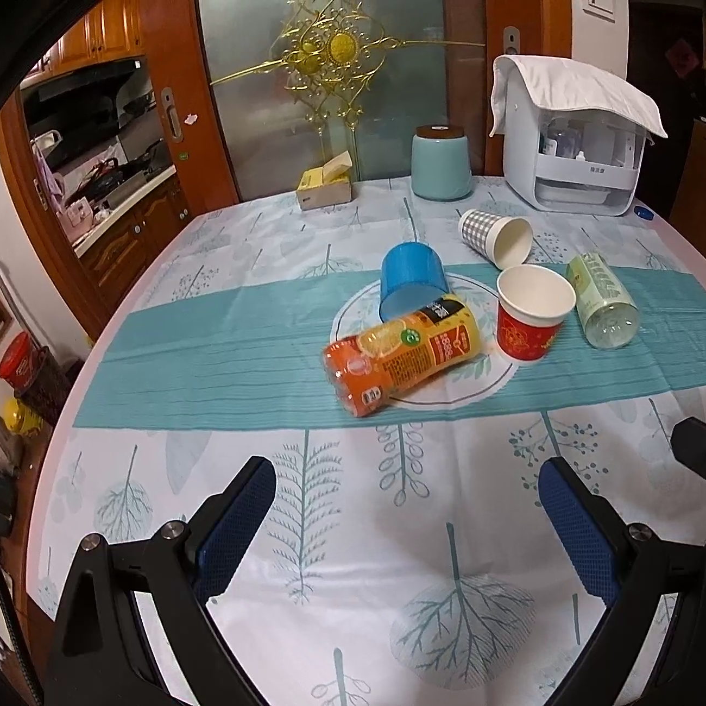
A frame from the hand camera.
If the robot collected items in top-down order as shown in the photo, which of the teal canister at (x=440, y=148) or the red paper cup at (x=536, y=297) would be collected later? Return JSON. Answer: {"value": "the red paper cup"}
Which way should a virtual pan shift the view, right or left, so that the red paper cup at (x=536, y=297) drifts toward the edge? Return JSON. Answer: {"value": "left"}
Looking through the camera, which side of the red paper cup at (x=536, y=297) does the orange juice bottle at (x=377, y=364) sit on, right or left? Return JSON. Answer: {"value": "left"}
